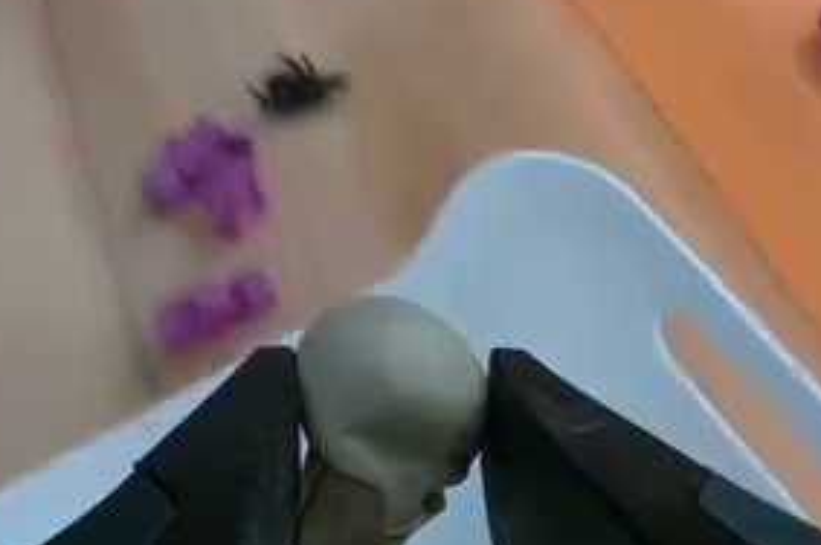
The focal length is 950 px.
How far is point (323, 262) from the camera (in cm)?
28.0
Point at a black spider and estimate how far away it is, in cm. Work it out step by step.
Pixel: (300, 88)
Opposite edges: (259, 109), (318, 66)
Size in pixels = sqrt((318 - 259)^2 + (109 - 66)^2) = 73 px
Physical size ≈ 2.5 cm
Distance from the camera = focal length * physical size / size in pixels = 950 * 2.5 / 73 = 32.5 cm
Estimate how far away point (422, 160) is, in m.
0.296
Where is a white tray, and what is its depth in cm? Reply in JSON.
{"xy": [549, 265], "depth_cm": 20.8}
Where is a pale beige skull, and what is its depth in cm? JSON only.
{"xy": [395, 389], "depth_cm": 9.7}
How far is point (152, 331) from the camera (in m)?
0.274
